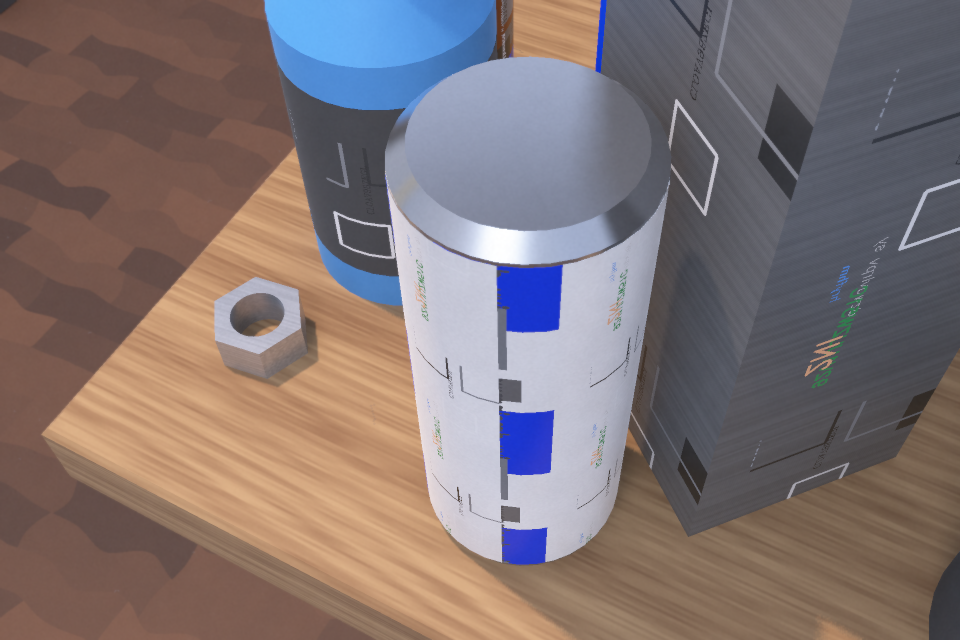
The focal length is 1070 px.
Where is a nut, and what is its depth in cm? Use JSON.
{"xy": [251, 311], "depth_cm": 33.5}
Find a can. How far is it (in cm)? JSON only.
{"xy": [525, 293], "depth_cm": 19.0}
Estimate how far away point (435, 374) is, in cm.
22.6
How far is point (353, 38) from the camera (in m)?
0.262
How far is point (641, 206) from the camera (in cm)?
18.8
